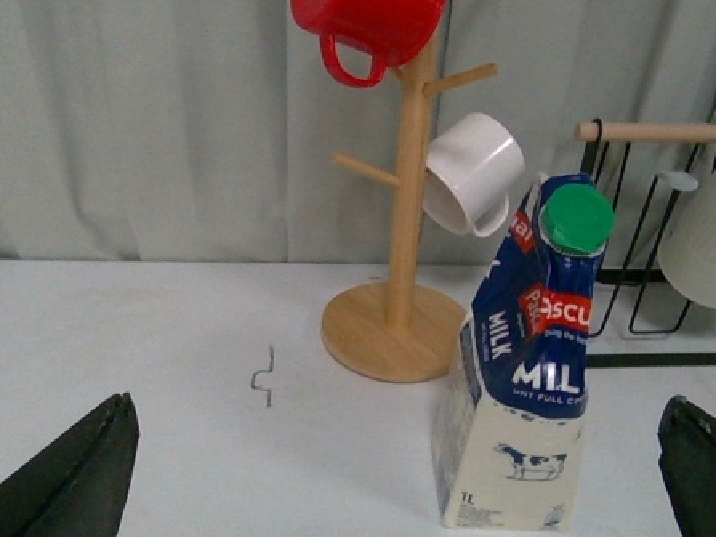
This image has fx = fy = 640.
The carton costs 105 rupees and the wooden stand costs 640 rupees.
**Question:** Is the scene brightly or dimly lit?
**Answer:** Fairly bright, with soft light.

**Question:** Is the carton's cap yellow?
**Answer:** No, it's green.

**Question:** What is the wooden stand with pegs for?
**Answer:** Hanging mugs.

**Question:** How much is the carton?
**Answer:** The carton costs 105 rupees.

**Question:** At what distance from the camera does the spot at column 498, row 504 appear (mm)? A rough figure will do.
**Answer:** around 360mm

